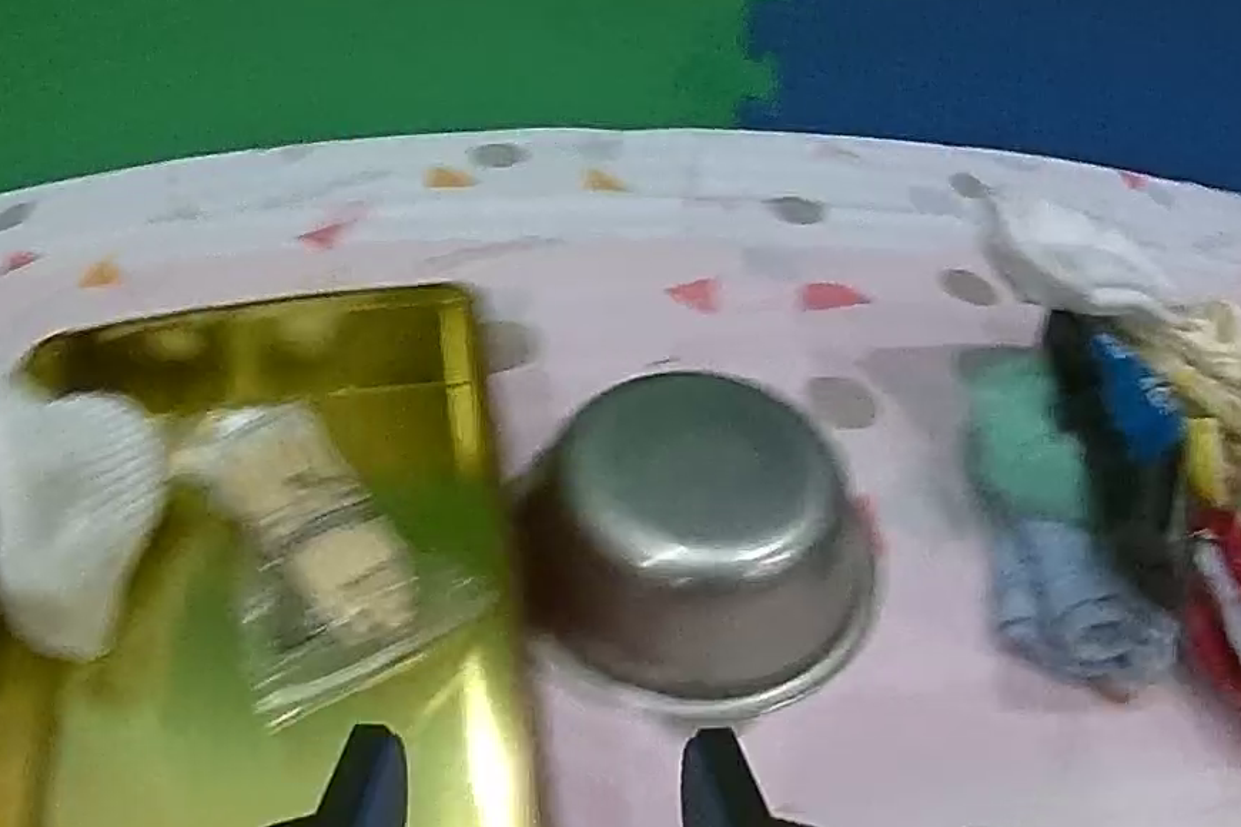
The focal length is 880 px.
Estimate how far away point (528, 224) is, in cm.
42.8
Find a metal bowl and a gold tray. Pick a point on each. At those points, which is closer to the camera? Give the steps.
Metal bowl: pixel (693, 528), depth ≈ 24.4 cm
Gold tray: pixel (52, 806), depth ≈ 22.1 cm
Depths: 22.1 < 24.4
Closer: gold tray
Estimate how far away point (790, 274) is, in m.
0.402
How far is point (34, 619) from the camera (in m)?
0.240
